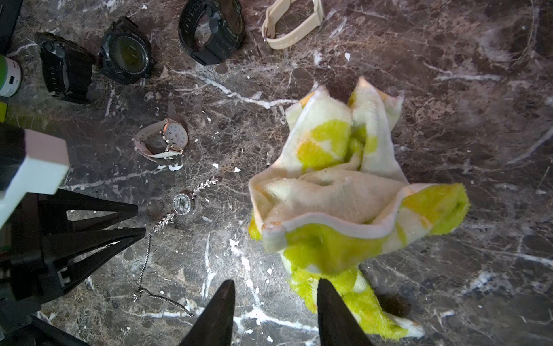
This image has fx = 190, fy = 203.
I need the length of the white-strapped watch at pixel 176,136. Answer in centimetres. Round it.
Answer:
~7 centimetres
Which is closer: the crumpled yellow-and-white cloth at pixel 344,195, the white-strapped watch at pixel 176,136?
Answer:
the crumpled yellow-and-white cloth
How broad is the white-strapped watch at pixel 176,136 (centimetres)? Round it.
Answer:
~5 centimetres
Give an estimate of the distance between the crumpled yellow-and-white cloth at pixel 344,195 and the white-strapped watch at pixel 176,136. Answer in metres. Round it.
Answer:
~0.20 metres
